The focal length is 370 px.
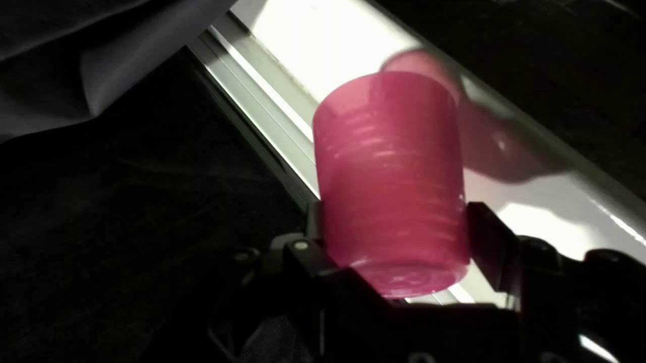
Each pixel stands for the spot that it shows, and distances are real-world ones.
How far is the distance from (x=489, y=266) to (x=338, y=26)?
0.177 m

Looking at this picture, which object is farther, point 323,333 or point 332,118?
point 332,118

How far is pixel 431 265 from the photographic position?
0.137 meters

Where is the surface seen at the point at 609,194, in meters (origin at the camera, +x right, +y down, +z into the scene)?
(0.126, 0.005, 0.164)

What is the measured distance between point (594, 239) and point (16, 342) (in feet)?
1.172

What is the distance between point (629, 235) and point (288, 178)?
22.8 centimetres

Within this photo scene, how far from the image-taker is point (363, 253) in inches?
5.40

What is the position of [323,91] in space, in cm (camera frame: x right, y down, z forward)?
(-0.2, -7.2, 29.0)

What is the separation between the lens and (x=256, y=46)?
0.339 m

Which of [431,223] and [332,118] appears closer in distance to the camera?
[431,223]

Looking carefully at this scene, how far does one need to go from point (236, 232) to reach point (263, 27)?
0.582ft

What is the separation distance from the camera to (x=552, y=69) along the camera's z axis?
0.239 meters

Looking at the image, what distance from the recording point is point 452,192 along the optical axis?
148 millimetres

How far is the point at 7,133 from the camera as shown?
25.0cm

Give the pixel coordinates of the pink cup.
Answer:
(391, 167)

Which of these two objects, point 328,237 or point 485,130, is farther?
point 485,130

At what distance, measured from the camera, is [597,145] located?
0.203 meters

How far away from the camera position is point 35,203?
1.010 ft
